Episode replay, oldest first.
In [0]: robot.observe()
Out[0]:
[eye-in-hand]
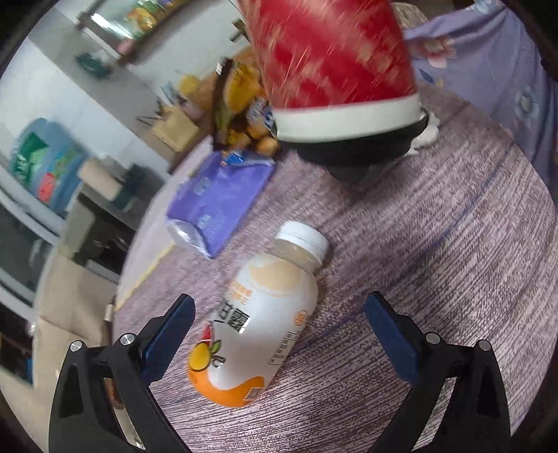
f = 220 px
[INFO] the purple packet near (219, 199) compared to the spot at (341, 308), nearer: The spot at (341, 308).
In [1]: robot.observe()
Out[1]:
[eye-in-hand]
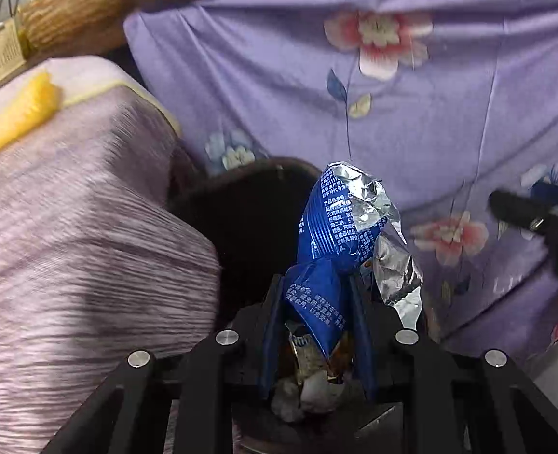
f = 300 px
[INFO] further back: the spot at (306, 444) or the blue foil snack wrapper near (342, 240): The spot at (306, 444).
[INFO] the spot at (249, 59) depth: 16 inches.
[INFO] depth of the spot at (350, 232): 5 inches.
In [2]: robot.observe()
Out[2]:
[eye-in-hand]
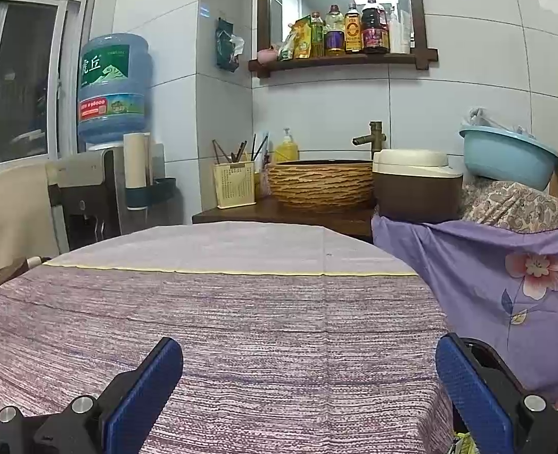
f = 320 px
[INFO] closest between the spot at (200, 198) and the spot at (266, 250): The spot at (266, 250).
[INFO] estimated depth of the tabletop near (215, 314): 15 inches.
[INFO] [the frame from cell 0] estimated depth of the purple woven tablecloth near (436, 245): 5 inches.
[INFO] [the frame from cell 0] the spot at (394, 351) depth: 3 inches.
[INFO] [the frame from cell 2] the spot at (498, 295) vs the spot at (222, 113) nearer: The spot at (498, 295).
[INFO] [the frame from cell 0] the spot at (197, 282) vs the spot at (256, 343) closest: The spot at (256, 343).
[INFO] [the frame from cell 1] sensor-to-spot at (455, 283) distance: 20 inches.
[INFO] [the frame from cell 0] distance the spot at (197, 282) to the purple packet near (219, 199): 5 inches.
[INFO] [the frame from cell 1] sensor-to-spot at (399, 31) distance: 12 inches.
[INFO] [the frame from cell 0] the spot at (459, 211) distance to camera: 5 inches.
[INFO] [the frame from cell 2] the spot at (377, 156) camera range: 31 inches.
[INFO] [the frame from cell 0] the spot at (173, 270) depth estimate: 12 inches.
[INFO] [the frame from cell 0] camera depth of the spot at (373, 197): 7 inches.
